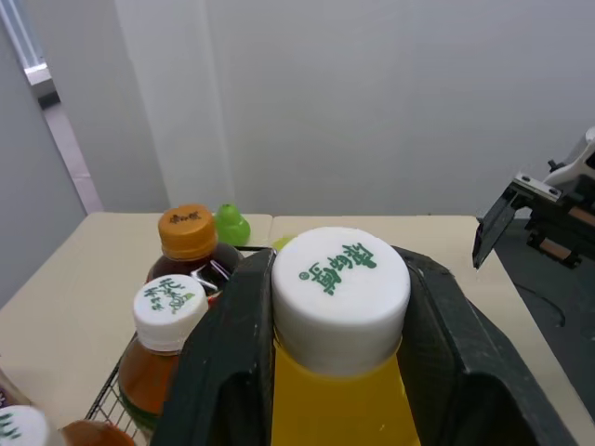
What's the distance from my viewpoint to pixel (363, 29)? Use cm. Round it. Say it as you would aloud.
Eighty-one centimetres
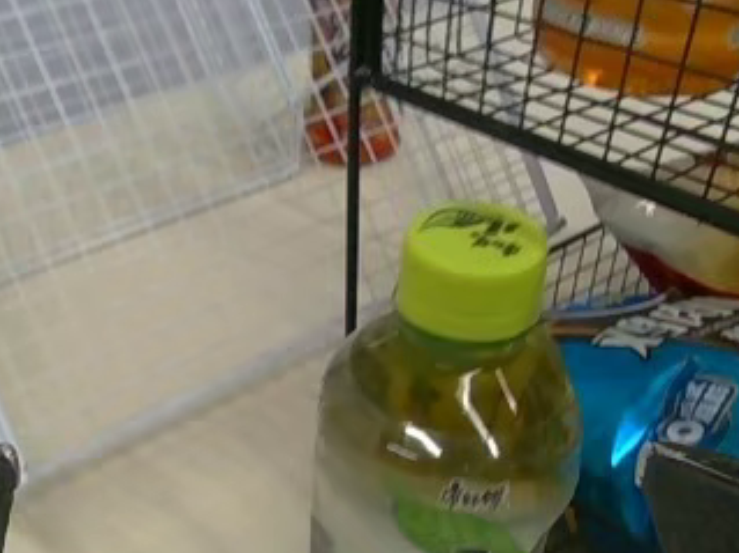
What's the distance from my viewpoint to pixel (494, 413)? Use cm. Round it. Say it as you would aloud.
Twenty-one centimetres
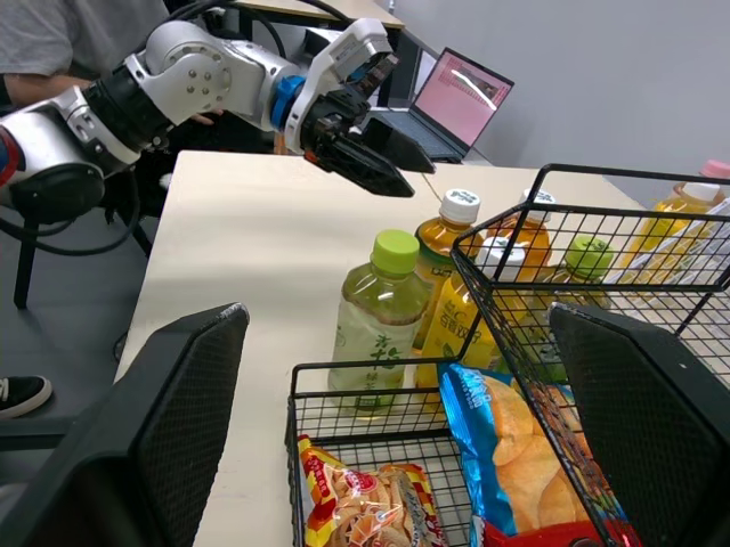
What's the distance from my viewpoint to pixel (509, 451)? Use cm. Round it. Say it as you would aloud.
Twenty-six centimetres
